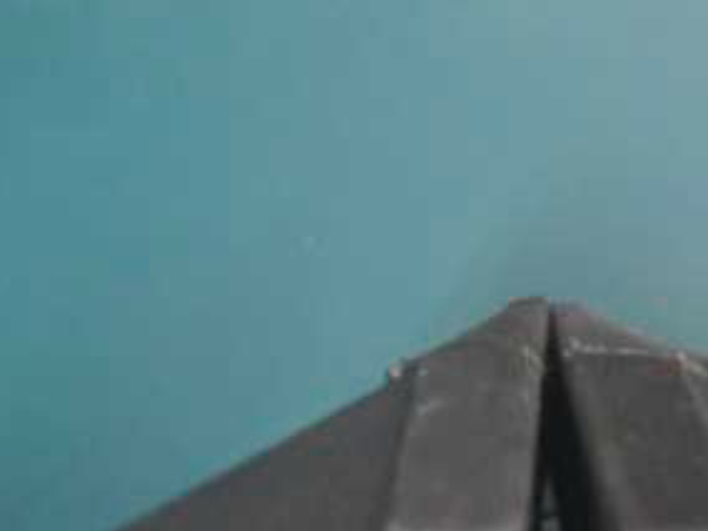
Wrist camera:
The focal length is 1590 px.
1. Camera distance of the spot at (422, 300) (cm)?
24.0
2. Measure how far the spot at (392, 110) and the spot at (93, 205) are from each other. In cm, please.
5.1
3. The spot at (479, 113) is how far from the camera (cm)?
26.2
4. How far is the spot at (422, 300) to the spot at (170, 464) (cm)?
4.6
